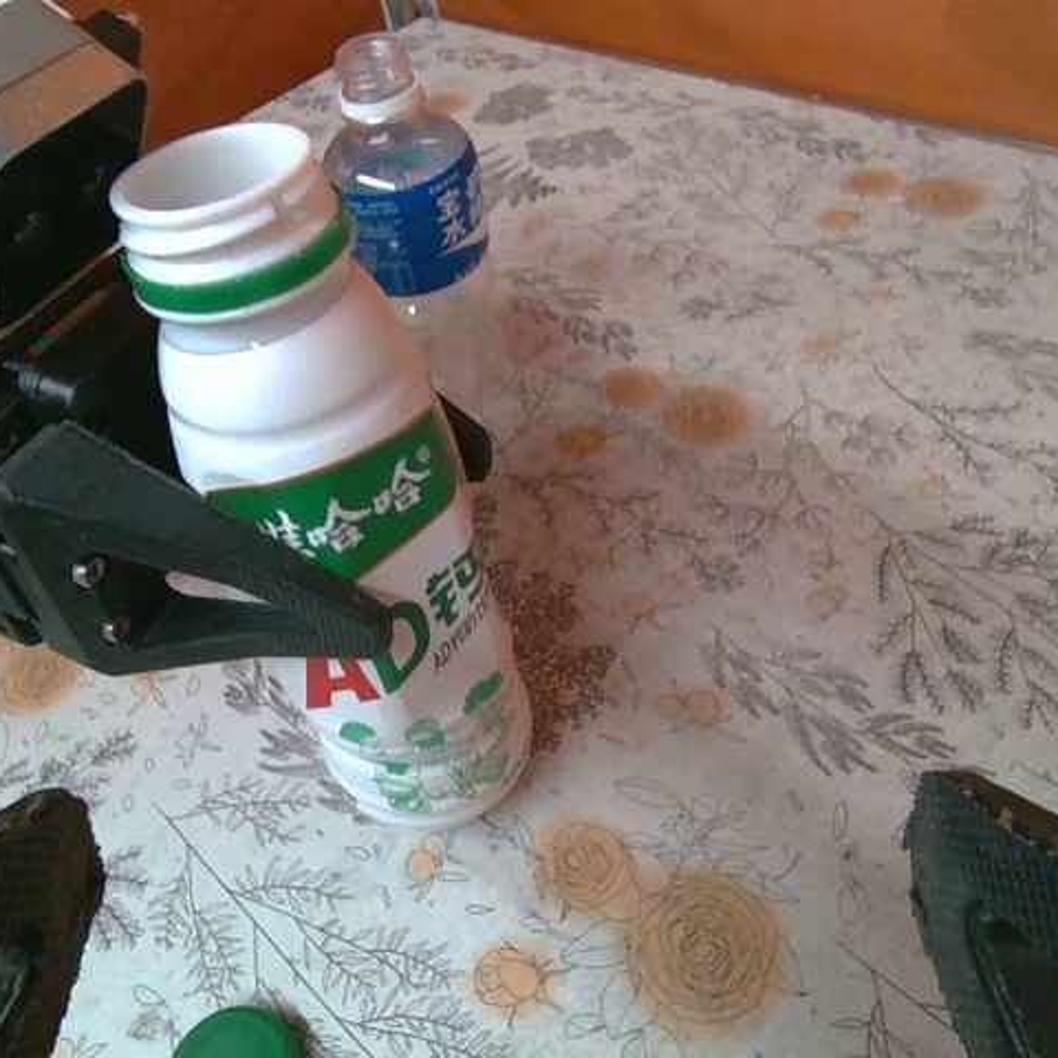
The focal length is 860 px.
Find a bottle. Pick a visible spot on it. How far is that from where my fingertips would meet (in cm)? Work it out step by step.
Where the fingertips would meet: at (504, 824), depth ≈ 9.6 cm
Bottle: at (309, 428), depth ≈ 15.7 cm
Forward = object depth - fingertip depth = 15.7 - 9.6 = 6.1 cm
Right of the fingertips ≈ -3.4 cm
Down from the fingertips ≈ -5.2 cm
Straight-line distance = √(forward² + right² + down²) = √(6.1² + (-3.4)² + (-5.2)²) = 8.7 cm
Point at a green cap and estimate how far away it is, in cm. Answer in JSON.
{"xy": [230, 1023], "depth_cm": 24.5}
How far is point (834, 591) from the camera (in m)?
0.310
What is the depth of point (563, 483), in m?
0.368
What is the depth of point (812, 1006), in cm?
23.0
